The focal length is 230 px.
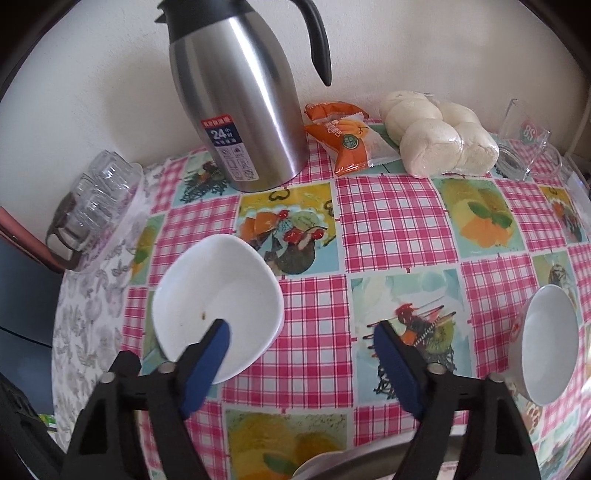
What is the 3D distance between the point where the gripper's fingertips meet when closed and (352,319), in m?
0.081

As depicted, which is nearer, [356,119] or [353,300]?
[353,300]

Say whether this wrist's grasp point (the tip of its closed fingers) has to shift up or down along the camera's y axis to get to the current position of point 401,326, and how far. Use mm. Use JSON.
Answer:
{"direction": "down", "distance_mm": 22}

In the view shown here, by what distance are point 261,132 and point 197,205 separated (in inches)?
5.80

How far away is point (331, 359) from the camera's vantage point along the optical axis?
184 mm

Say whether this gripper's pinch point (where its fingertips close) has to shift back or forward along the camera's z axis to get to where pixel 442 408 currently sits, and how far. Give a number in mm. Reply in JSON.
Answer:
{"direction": "back", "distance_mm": 79}

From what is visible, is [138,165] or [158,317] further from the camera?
[138,165]

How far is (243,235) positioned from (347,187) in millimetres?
133

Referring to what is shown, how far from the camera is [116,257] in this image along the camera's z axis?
0.291m

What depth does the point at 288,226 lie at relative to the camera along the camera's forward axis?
247mm

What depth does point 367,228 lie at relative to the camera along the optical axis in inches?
8.95

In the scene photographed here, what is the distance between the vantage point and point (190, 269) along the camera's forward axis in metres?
0.186

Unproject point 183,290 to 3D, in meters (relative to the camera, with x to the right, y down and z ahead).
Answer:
(-0.107, 0.027, 0.187)

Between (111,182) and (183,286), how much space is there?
308 millimetres

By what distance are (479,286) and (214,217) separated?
320 millimetres

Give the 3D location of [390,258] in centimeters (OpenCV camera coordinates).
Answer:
(8.9, -0.2, 21.0)

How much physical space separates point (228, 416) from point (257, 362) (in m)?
0.065

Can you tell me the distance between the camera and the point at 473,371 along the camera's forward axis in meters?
0.148

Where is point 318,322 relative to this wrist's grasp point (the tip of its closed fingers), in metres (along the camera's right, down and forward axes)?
(0.016, 0.019, 0.071)

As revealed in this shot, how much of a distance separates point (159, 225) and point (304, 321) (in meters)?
0.257

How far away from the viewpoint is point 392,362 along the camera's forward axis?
0.284 feet

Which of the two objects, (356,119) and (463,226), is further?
(356,119)

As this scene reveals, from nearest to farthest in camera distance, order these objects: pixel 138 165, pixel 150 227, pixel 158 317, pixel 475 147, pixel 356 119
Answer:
pixel 158 317 < pixel 475 147 < pixel 356 119 < pixel 150 227 < pixel 138 165

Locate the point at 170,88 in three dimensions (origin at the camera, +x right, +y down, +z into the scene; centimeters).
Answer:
(-22.0, -29.6, 25.6)

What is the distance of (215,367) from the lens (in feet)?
0.294

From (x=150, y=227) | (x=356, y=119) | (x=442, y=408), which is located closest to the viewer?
(x=442, y=408)

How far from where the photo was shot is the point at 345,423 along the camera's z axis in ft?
0.516
